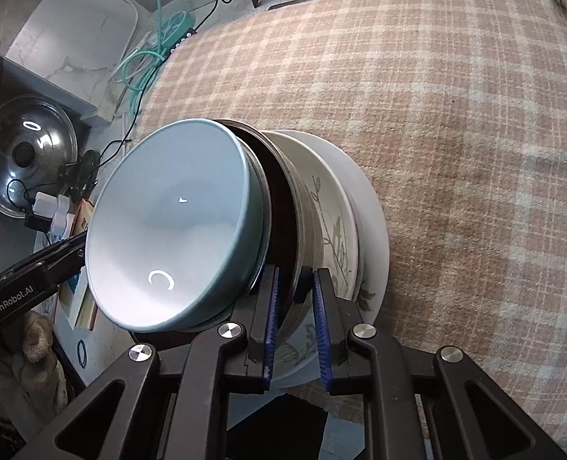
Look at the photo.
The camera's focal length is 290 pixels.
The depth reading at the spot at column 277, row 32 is 28.9 centimetres.
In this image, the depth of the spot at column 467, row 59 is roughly 17.6 centimetres.
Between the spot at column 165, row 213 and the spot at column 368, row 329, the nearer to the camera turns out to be the spot at column 368, row 329.
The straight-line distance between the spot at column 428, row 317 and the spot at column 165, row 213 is 17.5 centimetres.
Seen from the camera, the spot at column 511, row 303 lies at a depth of 14.3 centimetres.
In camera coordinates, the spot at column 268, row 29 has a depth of 30.0 centimetres.
